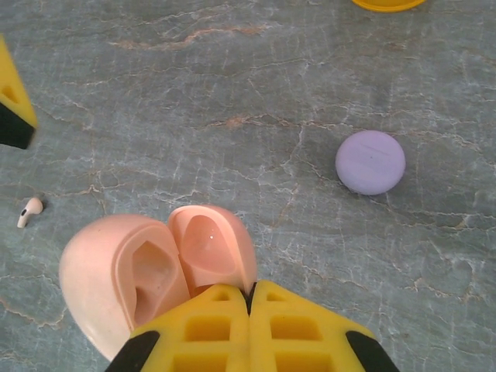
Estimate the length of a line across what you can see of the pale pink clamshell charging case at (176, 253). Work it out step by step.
True span ≈ 5.1 cm
Endpoints: (68, 308), (240, 222)
Span in the image = sqrt((240 - 68)^2 + (308 - 222)^2) = 192 px
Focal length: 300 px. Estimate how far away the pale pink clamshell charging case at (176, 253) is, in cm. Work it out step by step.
Distance = focal length * true span / span in the image = 300 * 5.1 / 192 = 8.0 cm
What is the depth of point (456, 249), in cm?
21.1
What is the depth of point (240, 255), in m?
0.079
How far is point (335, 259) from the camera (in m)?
0.227
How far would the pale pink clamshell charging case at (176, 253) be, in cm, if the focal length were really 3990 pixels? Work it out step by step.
Distance = focal length * true span / span in the image = 3990 * 5.1 / 192 = 106.0 cm
